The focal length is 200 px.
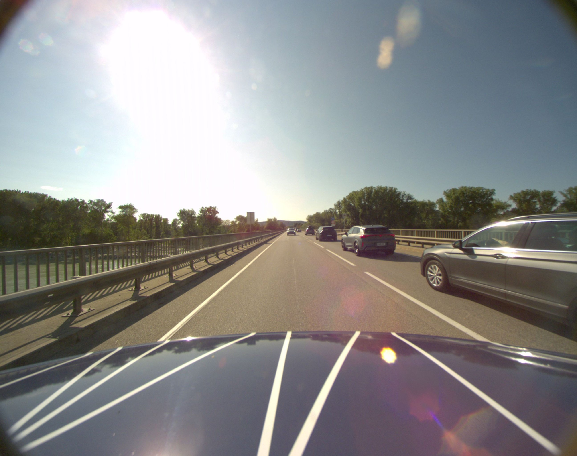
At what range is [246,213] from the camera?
82.7 ft

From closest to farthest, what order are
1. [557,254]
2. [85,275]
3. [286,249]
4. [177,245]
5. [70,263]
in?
[557,254] < [70,263] < [85,275] < [177,245] < [286,249]

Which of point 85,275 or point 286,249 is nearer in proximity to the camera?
point 85,275

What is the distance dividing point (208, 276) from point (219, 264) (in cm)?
162

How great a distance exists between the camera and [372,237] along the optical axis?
9.37m

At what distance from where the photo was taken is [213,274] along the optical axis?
303 inches

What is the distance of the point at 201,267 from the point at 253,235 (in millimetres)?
18169

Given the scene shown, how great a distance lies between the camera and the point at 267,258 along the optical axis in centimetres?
1137

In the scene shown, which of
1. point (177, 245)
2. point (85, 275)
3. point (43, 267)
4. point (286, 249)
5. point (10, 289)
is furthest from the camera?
point (286, 249)

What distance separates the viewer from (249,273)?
775cm

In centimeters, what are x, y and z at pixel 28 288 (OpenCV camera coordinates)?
(-466, 104, 362)

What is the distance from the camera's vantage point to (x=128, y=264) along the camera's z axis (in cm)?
593

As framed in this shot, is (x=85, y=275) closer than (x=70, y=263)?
No

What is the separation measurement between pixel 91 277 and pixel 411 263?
1063 centimetres

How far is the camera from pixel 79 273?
453cm

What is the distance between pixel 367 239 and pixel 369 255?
28.1 inches

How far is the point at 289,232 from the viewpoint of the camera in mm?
46806

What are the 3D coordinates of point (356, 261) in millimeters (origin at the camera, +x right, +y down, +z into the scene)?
(3220, 1485, 9779)

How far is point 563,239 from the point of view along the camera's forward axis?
2.47 meters

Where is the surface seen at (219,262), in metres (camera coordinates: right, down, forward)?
(-3.21, 1.50, 9.34)

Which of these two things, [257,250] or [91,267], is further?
[257,250]

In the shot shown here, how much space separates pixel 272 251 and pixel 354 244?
22.3 feet

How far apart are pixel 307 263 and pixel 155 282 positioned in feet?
19.4
